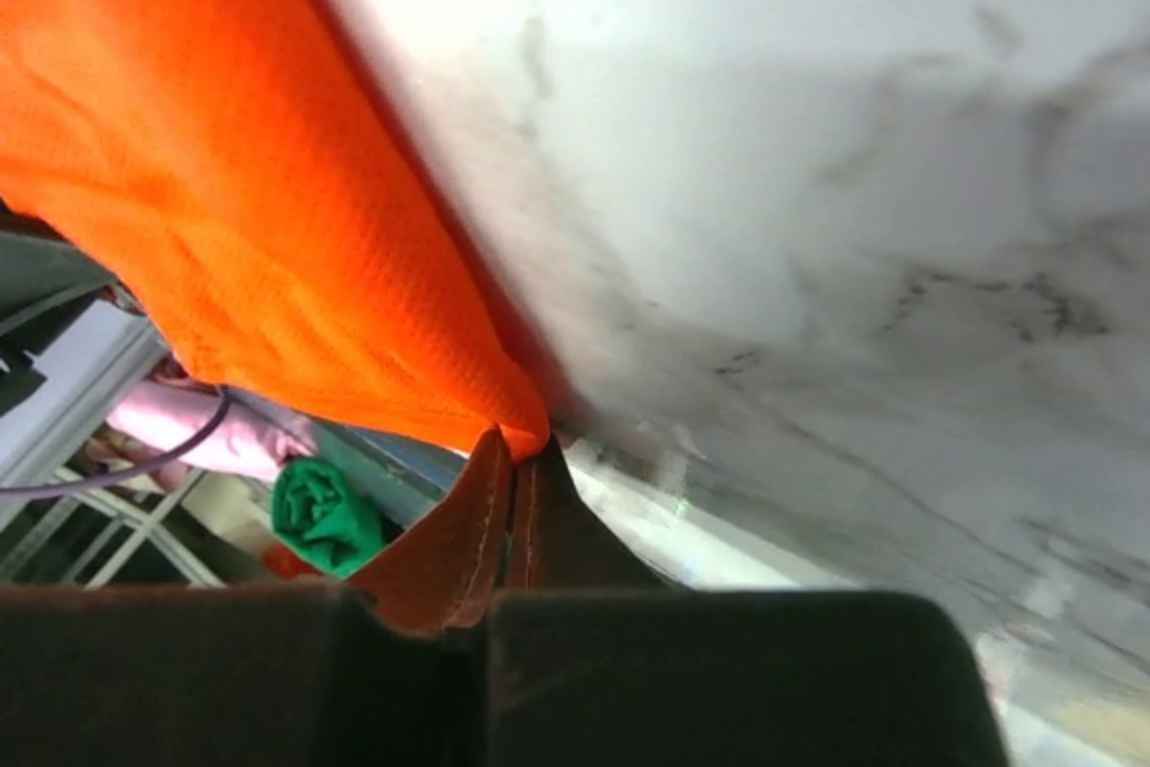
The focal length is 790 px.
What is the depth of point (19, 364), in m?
0.459
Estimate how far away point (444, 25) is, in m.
0.062
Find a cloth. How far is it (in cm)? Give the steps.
Position in the image: (324, 521)
Endpoints: (291, 548), (352, 490)
Size in pixels = sqrt((352 - 291)^2 + (548 - 490)^2) = 84 px
Physical size: about 7.9 cm
Depth = focal length * physical size / size in pixels = 790 * 7.9 / 84 = 74.3 cm
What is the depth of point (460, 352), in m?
0.103
